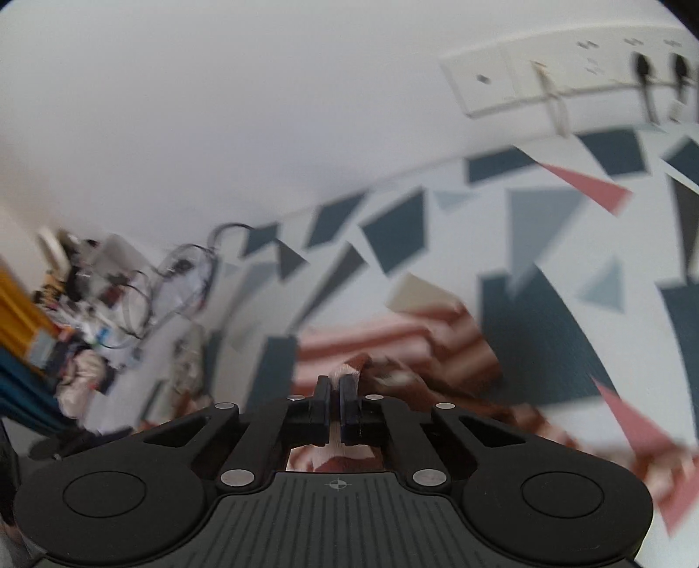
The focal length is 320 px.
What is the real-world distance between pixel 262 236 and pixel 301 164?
16.4 cm

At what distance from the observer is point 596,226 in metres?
0.241

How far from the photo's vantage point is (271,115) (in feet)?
1.518

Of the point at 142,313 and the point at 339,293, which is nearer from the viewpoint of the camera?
the point at 339,293

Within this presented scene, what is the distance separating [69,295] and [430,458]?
1.196 m

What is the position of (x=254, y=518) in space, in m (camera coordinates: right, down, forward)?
(-0.013, 0.036, 0.045)

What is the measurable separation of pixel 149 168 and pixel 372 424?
0.721m

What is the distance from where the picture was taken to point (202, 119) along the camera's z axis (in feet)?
1.571

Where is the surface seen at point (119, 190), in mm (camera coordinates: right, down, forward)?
(-538, -285, 651)

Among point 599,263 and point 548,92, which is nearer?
point 599,263

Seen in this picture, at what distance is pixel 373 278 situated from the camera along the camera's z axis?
381 mm

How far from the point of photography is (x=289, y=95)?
0.430m

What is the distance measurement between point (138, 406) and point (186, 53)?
1.988 ft

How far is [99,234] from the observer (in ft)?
2.614

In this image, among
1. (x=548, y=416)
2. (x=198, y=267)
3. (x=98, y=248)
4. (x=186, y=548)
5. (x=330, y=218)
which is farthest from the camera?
(x=98, y=248)

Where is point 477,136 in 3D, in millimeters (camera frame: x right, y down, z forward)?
(207, -242, 390)

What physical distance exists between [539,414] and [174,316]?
24.23 inches

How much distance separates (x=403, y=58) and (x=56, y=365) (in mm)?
1429

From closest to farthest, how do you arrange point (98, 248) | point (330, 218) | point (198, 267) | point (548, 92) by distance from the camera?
point (548, 92) < point (330, 218) < point (198, 267) < point (98, 248)

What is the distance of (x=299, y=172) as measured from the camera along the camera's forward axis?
54.3cm

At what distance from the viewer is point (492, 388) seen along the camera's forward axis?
0.763 ft

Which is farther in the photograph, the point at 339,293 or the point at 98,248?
the point at 98,248

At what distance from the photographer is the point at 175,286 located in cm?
69.5
